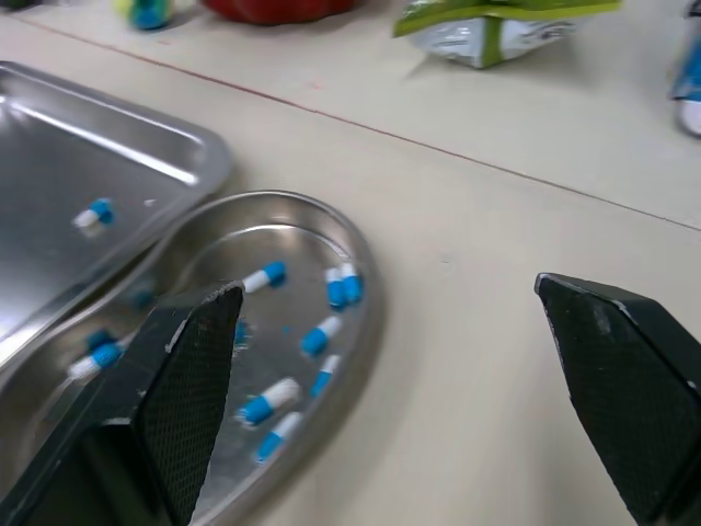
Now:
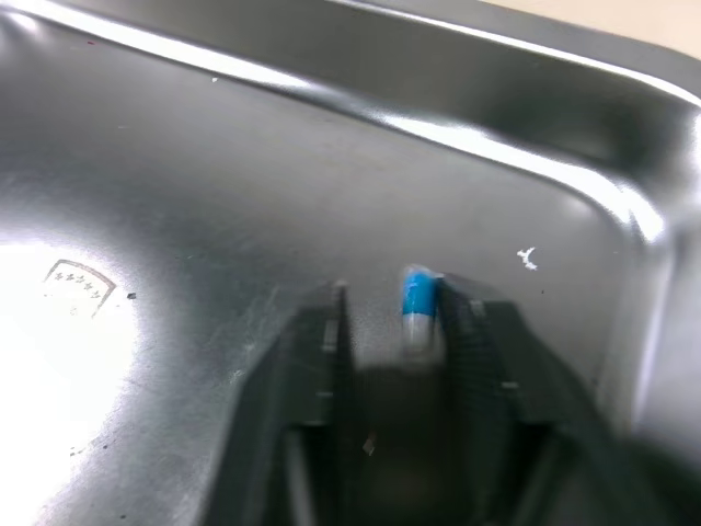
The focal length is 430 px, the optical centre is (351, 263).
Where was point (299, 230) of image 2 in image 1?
[77, 191]
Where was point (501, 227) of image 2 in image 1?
[153, 196]
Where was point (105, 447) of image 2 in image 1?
out of view
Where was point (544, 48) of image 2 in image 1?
[179, 130]
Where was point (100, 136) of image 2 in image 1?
[22, 154]
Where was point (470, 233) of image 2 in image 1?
[140, 197]
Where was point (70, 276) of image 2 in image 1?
out of view
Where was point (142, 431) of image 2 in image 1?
out of view
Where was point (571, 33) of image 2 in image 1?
[192, 125]
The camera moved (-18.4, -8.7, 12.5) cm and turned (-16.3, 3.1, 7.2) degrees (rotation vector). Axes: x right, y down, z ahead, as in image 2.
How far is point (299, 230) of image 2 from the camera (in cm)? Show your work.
Match in image 1: (77, 191)
Lens distortion: small
Without the rotation = (77, 191) rotated by (16.3, -3.1, -7.2) degrees = (2, 93)
Shift in x = 2 - 299 = -297 px
Pixels from centre = 2 - 351 = -349 px
Depth = (focal length × move right - pixels from centre × move ahead) / shift = (430 × (-18.4) - (-349) × 12.5) / (-297) = (-7912 - (-4362.5)) / (-297) = -3549.5 / (-297) = 12.0 cm
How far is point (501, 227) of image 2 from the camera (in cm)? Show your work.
Match in image 1: (153, 196)
Lens distortion: small
Without the rotation = (153, 196) rotated by (16.3, -3.1, -7.2) degrees = (90, 89)
Shift in x = 90 - 501 = -411 px
Pixels from centre = 90 - 351 = -261 px
Depth = (focal length × move right - pixels from centre × move ahead) / shift = (430 × (-18.4) - (-261) × 12.5) / (-411) = (-7912 - (-3262.5)) / (-411) = -4649.5 / (-411) = 11.3 cm
